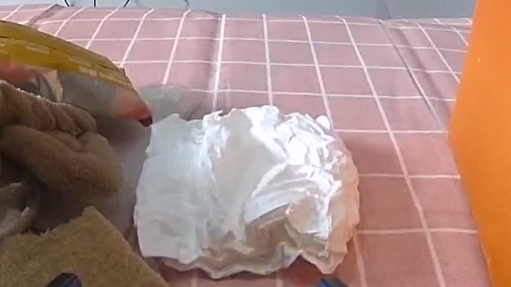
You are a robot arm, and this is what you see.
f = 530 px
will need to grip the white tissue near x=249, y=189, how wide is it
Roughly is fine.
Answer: 11 cm
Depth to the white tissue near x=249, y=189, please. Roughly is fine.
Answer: 24 cm
